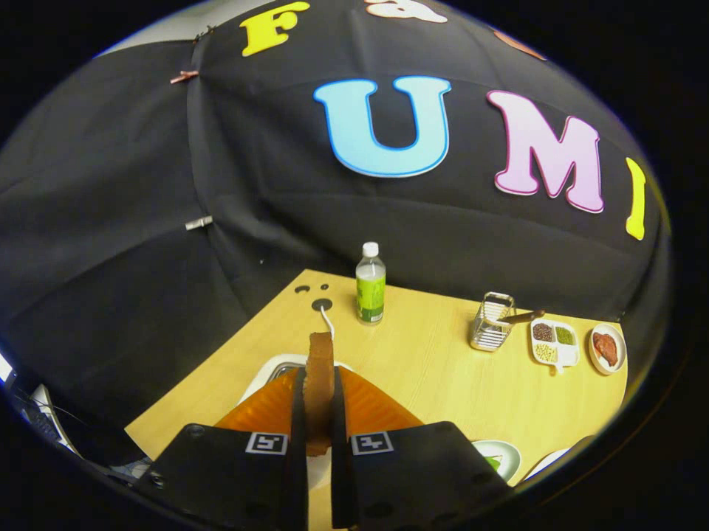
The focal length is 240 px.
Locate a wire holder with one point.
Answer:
(491, 322)

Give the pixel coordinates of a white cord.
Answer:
(326, 316)

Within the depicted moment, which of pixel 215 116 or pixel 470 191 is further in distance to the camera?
pixel 215 116

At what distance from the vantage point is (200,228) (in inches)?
27.16

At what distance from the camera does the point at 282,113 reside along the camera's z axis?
1.686ft

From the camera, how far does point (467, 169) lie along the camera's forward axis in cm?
46.8

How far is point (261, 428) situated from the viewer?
7.1 cm

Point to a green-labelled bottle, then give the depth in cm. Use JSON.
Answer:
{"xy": [371, 284], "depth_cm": 48.5}

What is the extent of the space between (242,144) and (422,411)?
89.1 centimetres

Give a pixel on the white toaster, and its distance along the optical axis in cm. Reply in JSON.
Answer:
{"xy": [271, 369], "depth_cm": 24.8}

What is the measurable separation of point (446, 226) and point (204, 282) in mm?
784

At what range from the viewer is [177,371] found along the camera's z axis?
0.602m

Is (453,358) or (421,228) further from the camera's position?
(421,228)

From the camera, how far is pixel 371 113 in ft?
1.513

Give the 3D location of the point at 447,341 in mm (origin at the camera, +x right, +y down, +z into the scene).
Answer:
(205, 185, 474)

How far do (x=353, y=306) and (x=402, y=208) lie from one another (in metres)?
0.308

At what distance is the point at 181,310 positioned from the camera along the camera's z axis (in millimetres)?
638

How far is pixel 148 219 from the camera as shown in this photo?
50.9 centimetres

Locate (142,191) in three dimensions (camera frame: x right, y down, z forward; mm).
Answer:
(-605, -265, 473)

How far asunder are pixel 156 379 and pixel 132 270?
0.439 meters

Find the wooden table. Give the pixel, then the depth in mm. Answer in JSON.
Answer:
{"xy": [435, 383], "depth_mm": 377}

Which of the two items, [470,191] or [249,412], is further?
[470,191]
